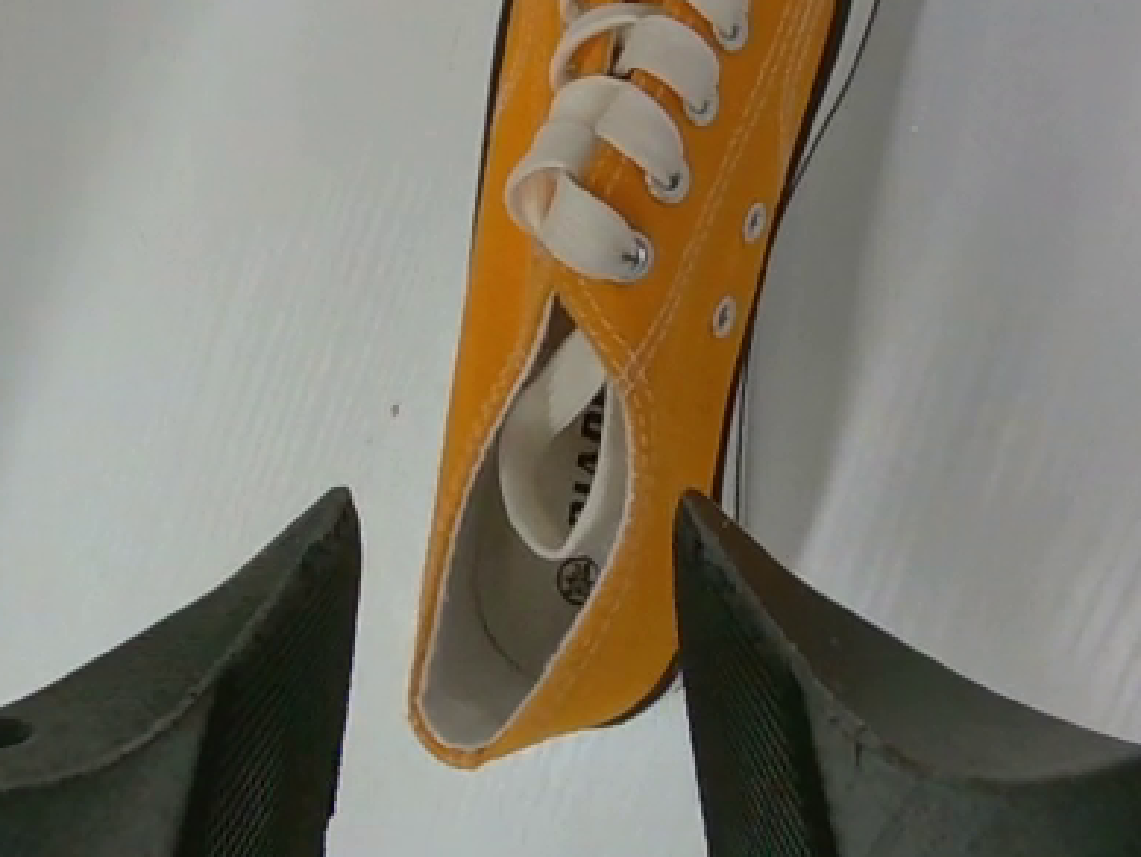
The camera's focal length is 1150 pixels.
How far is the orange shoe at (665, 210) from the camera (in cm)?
23.5
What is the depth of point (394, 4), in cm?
31.1
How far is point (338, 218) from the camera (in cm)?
31.5
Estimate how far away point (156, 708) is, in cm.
8.0
